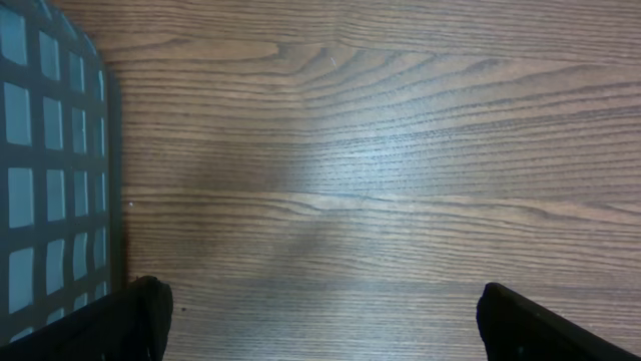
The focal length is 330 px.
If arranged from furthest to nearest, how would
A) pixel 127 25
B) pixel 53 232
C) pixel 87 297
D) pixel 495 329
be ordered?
pixel 127 25
pixel 87 297
pixel 53 232
pixel 495 329

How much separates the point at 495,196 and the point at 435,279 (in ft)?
0.286

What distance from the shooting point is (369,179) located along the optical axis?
270 millimetres

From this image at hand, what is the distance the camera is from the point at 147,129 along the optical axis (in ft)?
0.857

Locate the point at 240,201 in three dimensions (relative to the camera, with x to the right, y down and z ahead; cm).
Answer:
(-6.6, 1.5, 26.5)

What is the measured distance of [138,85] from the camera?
10.27 inches

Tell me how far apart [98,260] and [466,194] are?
0.276m

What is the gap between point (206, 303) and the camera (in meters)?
0.264

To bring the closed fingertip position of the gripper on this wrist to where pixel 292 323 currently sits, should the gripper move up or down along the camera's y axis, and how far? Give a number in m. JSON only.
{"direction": "down", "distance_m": 0.082}

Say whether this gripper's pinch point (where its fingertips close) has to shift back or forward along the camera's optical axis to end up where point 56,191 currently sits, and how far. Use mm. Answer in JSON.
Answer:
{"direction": "forward", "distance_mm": 70}

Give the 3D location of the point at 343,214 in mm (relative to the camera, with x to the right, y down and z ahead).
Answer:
(18, 26, 269)

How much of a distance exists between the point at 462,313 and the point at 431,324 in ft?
0.093

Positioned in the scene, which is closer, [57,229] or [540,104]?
[57,229]

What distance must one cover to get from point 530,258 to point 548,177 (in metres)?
0.071

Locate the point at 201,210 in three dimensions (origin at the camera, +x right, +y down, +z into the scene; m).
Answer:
(-0.097, 0.023, 0.263)

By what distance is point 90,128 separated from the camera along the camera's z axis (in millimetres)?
197

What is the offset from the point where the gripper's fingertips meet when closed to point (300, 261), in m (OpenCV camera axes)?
(-0.016, 0.031, 0.172)

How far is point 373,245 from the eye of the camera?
0.270 m

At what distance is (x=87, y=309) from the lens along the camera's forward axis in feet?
0.233

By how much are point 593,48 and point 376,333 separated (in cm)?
30.8

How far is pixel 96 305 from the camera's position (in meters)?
0.073

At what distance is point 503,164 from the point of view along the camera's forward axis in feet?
0.903

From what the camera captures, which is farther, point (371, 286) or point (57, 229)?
point (371, 286)

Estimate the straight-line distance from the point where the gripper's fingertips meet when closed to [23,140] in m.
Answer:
0.150

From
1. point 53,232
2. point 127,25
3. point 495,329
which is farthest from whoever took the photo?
point 127,25
